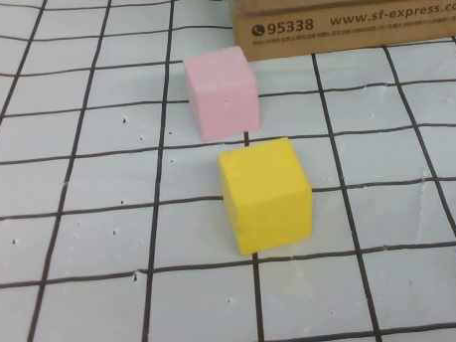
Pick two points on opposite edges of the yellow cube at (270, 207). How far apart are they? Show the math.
Real span ≈ 4.9 cm
Edge pixels: (255, 146), (281, 246)
Span in pixels = sqrt((281 - 255)^2 + (246 - 146)^2) = 103 px
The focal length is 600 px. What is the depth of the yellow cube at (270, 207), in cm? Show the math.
Distance = focal length * real span / span in pixels = 600 * 4.9 / 103 = 28.5 cm
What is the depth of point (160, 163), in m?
0.33
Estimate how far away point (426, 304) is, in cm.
26.0
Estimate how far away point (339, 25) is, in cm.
38.5
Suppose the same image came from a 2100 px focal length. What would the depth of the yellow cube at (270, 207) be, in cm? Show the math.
Distance = focal length * real span / span in pixels = 2100 * 4.9 / 103 = 99.9 cm
